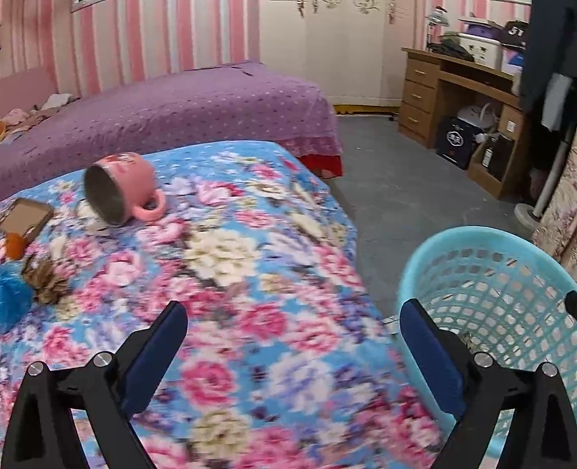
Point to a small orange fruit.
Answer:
[14,246]

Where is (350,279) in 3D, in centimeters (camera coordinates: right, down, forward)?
(5.0, 3.7, 21.4)

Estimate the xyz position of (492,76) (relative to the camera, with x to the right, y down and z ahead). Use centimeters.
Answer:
(122.8, -94.9, 108.6)

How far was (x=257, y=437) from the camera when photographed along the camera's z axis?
0.389 ft

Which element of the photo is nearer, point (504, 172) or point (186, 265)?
point (186, 265)

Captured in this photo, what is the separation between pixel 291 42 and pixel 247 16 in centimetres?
74.8

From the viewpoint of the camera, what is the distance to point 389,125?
215.2 centimetres

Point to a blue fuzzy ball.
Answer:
[5, 299]

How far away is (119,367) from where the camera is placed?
65mm

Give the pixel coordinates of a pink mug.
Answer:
(120,191)

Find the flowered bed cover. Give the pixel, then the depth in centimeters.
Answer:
[248, 266], 21.6 centimeters

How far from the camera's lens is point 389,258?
926 mm

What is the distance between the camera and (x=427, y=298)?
284 millimetres

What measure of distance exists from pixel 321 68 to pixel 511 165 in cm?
172.2

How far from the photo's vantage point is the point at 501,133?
1.120 meters

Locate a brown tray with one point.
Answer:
[25,215]

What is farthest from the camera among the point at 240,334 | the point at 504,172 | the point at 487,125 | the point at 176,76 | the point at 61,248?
the point at 176,76

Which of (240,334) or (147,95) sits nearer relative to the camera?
(240,334)

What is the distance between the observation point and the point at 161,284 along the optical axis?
205 mm

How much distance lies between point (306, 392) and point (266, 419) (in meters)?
0.029

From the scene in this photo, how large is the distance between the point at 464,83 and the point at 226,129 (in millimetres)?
1478

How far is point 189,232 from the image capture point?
24.6cm
